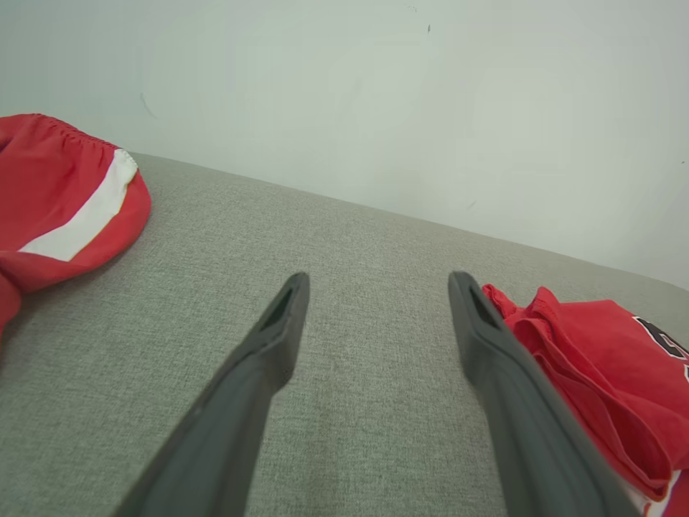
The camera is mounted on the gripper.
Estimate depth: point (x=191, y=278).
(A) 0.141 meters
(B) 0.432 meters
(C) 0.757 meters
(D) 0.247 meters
D
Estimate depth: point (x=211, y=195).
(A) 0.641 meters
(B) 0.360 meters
B
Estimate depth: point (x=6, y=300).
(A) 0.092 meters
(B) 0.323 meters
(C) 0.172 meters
C
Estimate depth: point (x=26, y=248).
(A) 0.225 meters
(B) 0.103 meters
A
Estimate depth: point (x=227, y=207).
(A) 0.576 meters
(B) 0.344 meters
B
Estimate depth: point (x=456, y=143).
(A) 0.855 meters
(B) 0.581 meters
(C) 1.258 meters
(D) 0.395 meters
B
